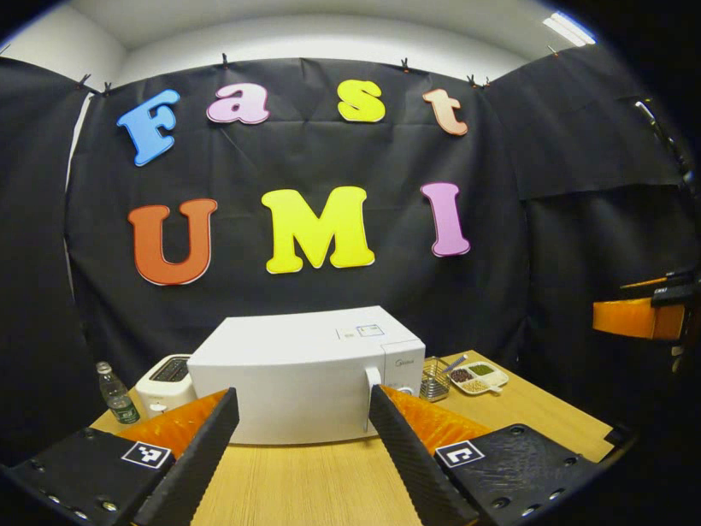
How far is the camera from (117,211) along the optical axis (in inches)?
24.58

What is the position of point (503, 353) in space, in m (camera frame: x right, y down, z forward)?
(0.649, 0.410, 0.951)

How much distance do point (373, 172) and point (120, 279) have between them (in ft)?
3.03

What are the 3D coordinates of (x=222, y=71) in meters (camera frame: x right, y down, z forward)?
(-0.438, -0.842, 0.706)

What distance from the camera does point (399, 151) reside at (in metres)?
0.90

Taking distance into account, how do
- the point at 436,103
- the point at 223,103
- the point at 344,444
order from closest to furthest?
1. the point at 344,444
2. the point at 223,103
3. the point at 436,103

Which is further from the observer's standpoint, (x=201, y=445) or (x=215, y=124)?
(x=215, y=124)

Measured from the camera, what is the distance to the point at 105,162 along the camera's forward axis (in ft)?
1.94

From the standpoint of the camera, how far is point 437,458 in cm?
6.8

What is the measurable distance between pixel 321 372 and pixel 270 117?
0.88 metres

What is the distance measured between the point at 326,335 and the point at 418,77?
121.5 cm

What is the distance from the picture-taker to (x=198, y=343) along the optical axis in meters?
0.71

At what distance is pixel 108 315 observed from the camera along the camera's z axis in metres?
0.61

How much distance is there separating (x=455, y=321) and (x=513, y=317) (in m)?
0.28

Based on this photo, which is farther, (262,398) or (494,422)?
(494,422)

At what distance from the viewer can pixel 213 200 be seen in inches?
29.03

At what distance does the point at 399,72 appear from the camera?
35.99 inches

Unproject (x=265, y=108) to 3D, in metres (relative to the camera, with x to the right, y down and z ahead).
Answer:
(-0.267, -0.612, 0.769)

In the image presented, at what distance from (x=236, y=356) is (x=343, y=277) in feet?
1.70

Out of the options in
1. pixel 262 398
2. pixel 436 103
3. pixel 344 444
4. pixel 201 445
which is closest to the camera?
pixel 201 445

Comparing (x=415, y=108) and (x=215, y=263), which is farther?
(x=415, y=108)

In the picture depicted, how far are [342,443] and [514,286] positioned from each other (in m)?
0.89

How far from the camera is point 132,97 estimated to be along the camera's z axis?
59.5 cm
